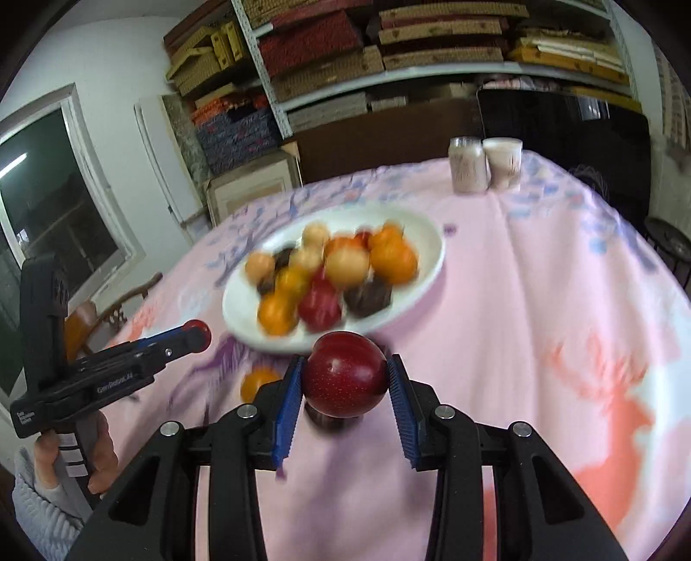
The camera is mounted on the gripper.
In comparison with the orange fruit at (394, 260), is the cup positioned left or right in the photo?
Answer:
right
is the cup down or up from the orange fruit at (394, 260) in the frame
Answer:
up
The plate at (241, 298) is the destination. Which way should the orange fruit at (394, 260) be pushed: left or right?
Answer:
left
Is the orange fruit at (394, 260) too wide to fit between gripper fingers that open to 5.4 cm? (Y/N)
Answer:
N
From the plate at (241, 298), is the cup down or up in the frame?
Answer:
up
